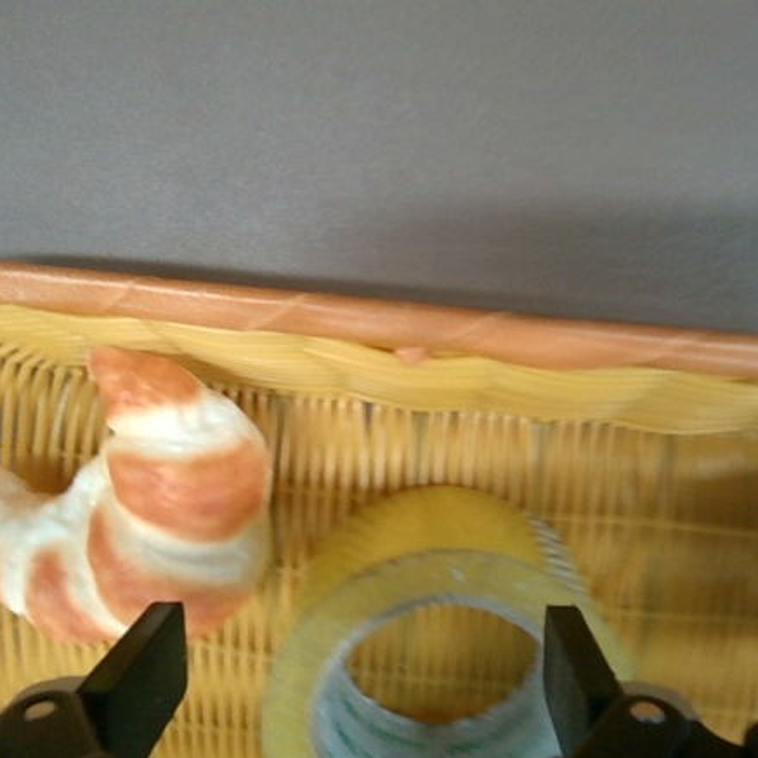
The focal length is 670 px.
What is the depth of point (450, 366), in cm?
17.8
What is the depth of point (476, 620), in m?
0.24
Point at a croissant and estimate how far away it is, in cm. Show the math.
Position in the image: (132, 512)
Edges: (32, 623), (235, 405)
Span in the image = √((235 - 32)² + (623 - 405)²) = 298 px
Actual span ≈ 9.0 cm
Distance = focal length × actual span / span in the image = 670 × 9.0 / 298 = 20.2 cm
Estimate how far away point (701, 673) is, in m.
0.24
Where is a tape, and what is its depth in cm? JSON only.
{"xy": [418, 554], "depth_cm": 18.6}
